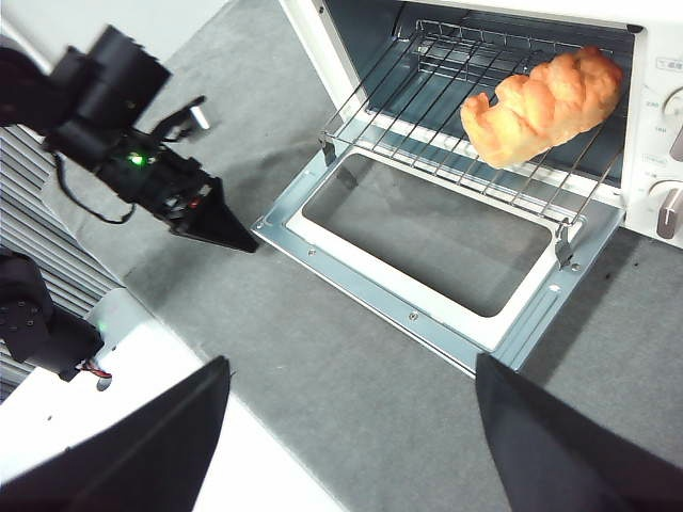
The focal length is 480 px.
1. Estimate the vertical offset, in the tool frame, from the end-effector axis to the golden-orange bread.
Up: 55 millimetres.
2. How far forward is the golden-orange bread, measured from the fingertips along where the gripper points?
Approx. 231 millimetres.
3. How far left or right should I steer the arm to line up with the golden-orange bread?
Right: 144 millimetres.
